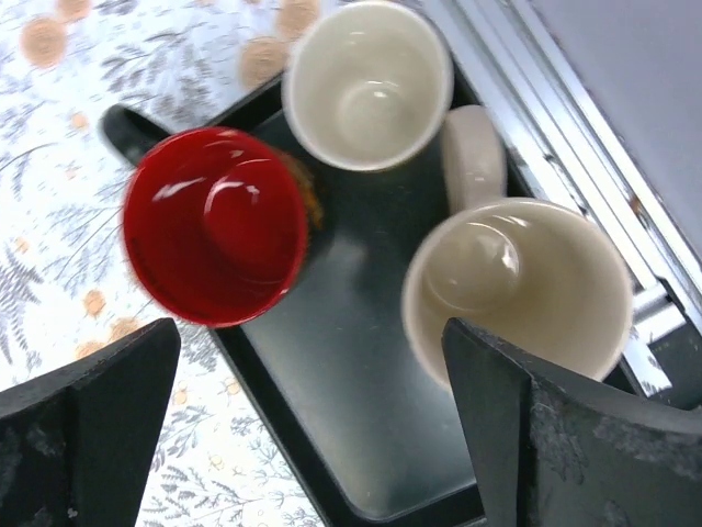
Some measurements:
Not the pixel distance, the real one: how far is the black tray at (359,439) from pixel (201,339) (cm)?
Answer:
15 centimetres
Please report the distance between the lens and pixel (156,424). Give it in cm.
Answer:
13 centimetres
Let me know the depth of pixel (297,120). Give it in cm.
Answer:
24 centimetres
Tell me the distance from the viewpoint to the black tray at (359,439). Give it in cm.
Answer:
37 centimetres
Checking: how far is pixel (122,183) from my camera right now (cm)?
Answer:
36 centimetres
Is pixel (4,482) less than 20 centimetres away from where the picture was taken?
Answer:
yep
Farther one, pixel (189,194) or pixel (79,313)?
Answer:
pixel (79,313)
